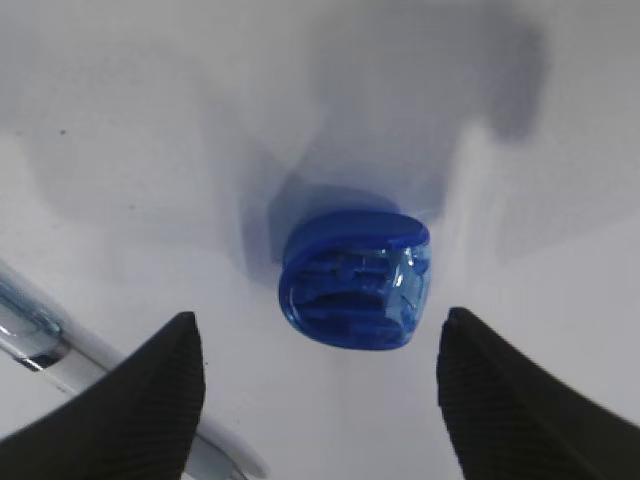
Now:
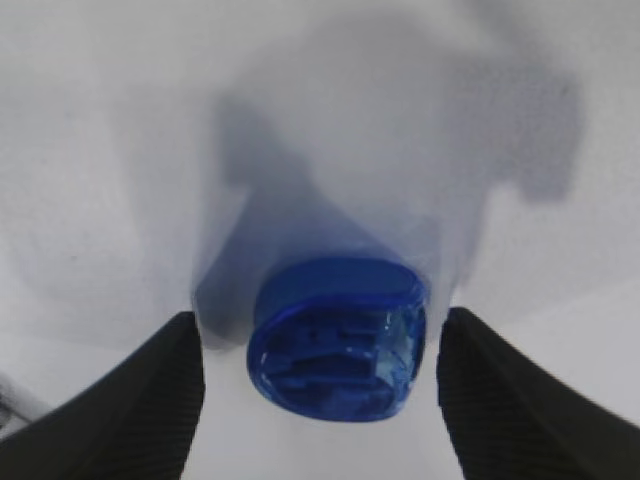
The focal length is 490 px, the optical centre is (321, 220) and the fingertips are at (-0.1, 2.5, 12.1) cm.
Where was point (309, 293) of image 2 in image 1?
[331, 235]
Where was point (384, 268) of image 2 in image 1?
[395, 217]
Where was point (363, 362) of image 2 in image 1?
[376, 298]
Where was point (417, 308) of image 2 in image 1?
[424, 252]
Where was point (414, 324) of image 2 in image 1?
[421, 265]
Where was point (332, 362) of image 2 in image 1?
[350, 298]
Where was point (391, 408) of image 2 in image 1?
[401, 338]
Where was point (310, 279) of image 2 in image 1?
[332, 225]
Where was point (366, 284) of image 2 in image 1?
[379, 228]
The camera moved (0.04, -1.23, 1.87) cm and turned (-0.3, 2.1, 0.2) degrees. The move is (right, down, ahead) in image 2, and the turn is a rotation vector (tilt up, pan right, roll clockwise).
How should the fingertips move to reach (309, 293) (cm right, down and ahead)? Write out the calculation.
Match in image 1: (331, 235)
Lens distortion: small
Without the rotation = (331, 235) rotated by (0.3, -2.1, -0.2) degrees = (313, 232)
Parallax in y = 232 - 293 = -61 px
Pixels from centre = 232 - 220 = 12 px
Depth = (focal length * move down - pixels from centre * move ahead) / parallax = (490 * (-1.23) - 12 * 1.87) / (-61) = (-602.7 - 22.44) / (-61) = -625.14 / (-61) = 10.2 cm
Right of the camera = (x - centre x) * depth / focal length = (309 - 321) * 10.2 / 490 = -0.2 cm
Down from the camera = (y - centre y) * depth / focal length = (293 - 220) * 10.2 / 490 = 1.5 cm
Offset = (right, down, depth) - fingertips = (-0.2, 1.5, 10.2) - (-0.1, 2.5, 12.1) = (-0.1, -1.0, -1.9) cm
Between the fingers? maybe
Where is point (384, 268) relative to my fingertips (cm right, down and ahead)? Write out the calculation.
Match in image 1: (395, 217)
Lens distortion: small
Without the rotation = (395, 217) rotated by (0.3, -2.1, -0.2) degrees = (377, 214)
Parallax in y = 214 - 268 = -54 px
Pixels from centre = 214 - 220 = -6 px
Depth = (focal length * move down - pixels from centre * move ahead) / parallax = (490 * (-1.23) - (-6) * 1.87) / (-54) = (-602.7 - (-11.22)) / (-54) = -591.48 / (-54) = 11.0 cm
Right of the camera = (x - centre x) * depth / focal length = (384 - 321) * 11.0 / 490 = 1.4 cm
Down from the camera = (y - centre y) * depth / focal length = (268 - 220) * 11.0 / 490 = 1.1 cm
Offset = (right, down, depth) - fingertips = (1.4, 1.1, 11.0) - (-0.1, 2.5, 12.1) = (1.5, -1.4, -1.1) cm
Between the fingers? no
